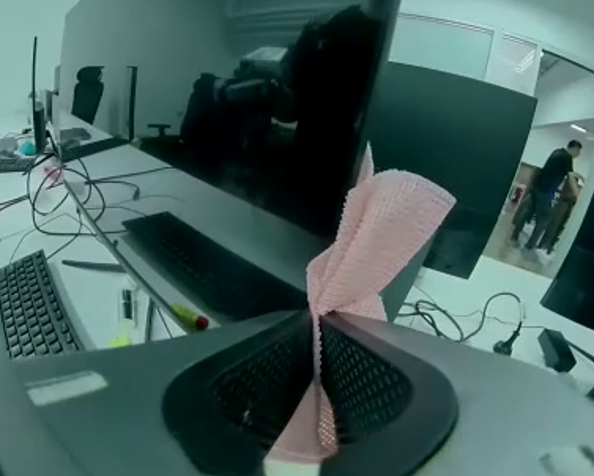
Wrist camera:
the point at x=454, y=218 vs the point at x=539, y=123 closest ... the point at x=454, y=218
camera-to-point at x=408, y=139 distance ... 0.4 metres
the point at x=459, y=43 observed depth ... 1.5 metres
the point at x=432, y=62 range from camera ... 1.7 metres
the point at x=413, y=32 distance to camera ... 1.6 metres
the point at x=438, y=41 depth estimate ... 1.6 metres
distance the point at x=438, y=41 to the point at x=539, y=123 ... 1.4 metres
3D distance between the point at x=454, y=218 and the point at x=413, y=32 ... 2.5 metres
